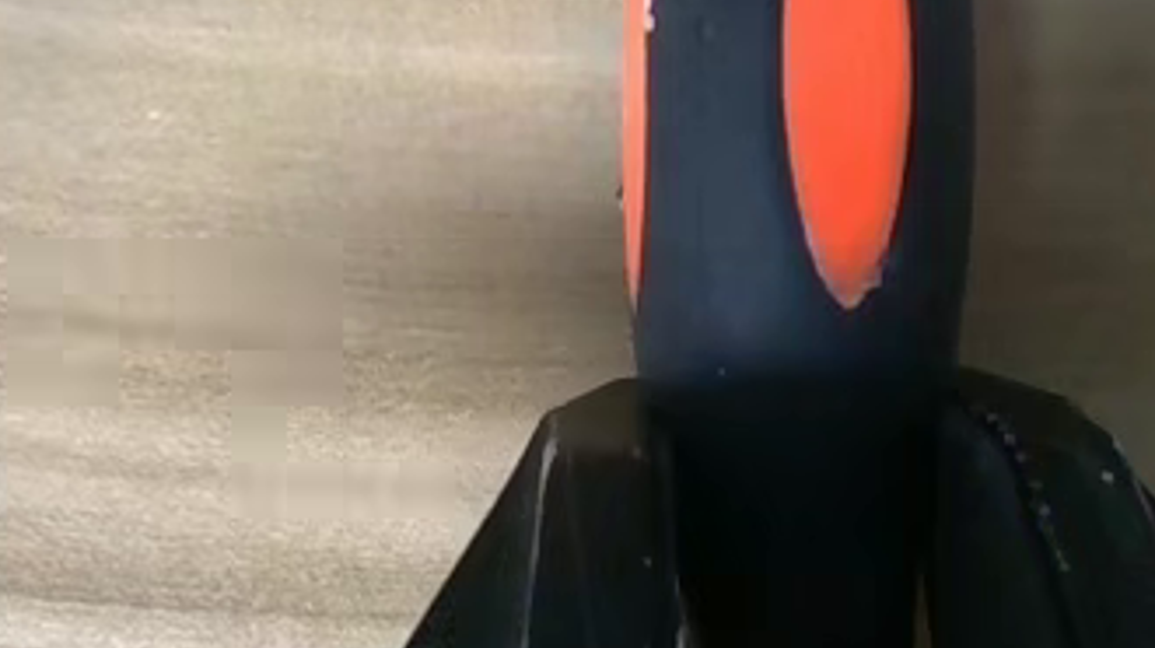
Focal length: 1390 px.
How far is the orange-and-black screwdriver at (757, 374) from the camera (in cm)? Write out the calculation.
True size ≈ 2.0 cm
Edges: (638, 374), (946, 374)
Apparent size = 946 - 638 = 308 px
Depth = focal length · true size / apparent size = 1390 · 2.0 / 308 = 9.0 cm
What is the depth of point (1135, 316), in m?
0.113
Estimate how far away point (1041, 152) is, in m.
0.116
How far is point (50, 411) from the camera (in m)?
0.117
